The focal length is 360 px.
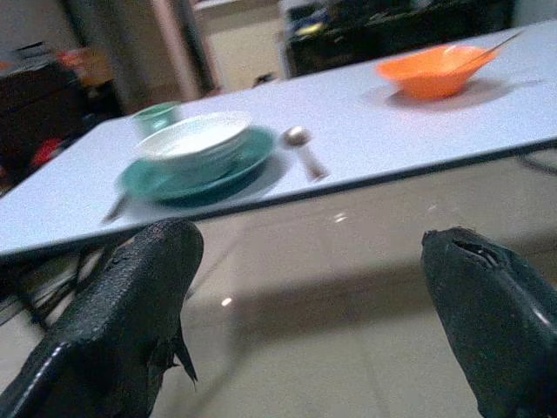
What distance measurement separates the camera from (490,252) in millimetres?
72

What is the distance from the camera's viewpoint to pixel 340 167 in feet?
1.483

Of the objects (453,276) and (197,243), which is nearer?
(453,276)

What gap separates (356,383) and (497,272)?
930 millimetres

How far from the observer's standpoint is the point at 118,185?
1.780 ft

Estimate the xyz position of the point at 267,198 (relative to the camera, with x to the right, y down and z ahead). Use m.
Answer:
(-0.016, -0.013, 0.422)

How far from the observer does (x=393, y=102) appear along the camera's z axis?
61.7 centimetres

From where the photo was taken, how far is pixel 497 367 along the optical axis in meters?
0.069

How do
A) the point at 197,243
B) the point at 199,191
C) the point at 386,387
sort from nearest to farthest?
the point at 197,243 < the point at 199,191 < the point at 386,387

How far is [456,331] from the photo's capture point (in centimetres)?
8.5

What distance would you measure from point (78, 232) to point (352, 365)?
2.461 ft

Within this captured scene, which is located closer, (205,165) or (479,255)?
(479,255)

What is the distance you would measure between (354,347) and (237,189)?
69.9cm

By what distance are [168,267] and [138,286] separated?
1.1cm

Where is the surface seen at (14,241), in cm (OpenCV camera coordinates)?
(-34.3, 4.1, 45.7)

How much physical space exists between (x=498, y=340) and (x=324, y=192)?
35.6 cm

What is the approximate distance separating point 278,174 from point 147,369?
41.0cm

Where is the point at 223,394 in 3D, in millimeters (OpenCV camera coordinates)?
(-150, 480, 922)

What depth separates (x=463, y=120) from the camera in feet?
1.643

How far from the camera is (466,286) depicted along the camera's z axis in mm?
78

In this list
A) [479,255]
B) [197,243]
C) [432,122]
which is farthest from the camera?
[432,122]

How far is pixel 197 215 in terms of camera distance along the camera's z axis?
422 millimetres

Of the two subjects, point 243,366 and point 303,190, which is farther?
point 243,366
